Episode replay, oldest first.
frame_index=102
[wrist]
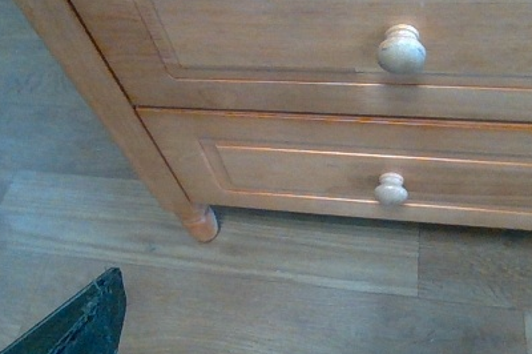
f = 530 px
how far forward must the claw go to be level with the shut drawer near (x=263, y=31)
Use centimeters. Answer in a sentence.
The approach depth from the fingertips to the shut drawer near (x=263, y=31) is about 21.7 centimeters.
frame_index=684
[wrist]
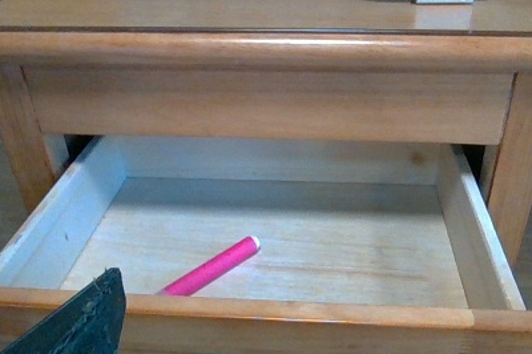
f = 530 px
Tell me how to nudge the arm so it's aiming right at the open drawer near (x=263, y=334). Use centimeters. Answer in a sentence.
Depth aside, aligning with the open drawer near (x=263, y=334) needs a move of 2.2 centimeters left and 14.5 centimeters down.
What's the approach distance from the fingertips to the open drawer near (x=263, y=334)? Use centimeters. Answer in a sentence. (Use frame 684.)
Moving straight along its axis, the tool tip reaches the level of the open drawer near (x=263, y=334) after 11.7 centimeters.
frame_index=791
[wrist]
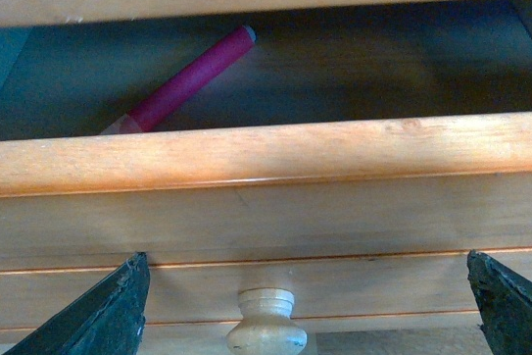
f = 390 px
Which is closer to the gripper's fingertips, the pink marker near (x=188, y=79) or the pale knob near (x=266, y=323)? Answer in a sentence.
Between the pink marker near (x=188, y=79) and the pale knob near (x=266, y=323), the closer to the fingers is the pale knob.
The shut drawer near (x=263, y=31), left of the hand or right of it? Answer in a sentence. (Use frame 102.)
Aligning the TCP with the shut drawer near (x=263, y=31) requires a shift to the left.
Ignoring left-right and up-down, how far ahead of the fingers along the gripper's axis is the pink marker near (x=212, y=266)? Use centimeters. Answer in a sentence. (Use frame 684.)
Measured along the approach axis, the fingertips are short of the pink marker near (x=212, y=266) by 26.1 centimeters.
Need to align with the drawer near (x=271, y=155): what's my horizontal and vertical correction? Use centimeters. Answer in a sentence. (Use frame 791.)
Depth aside, aligning with the drawer near (x=271, y=155) needs a move of 0.8 centimeters left and 3.8 centimeters up.
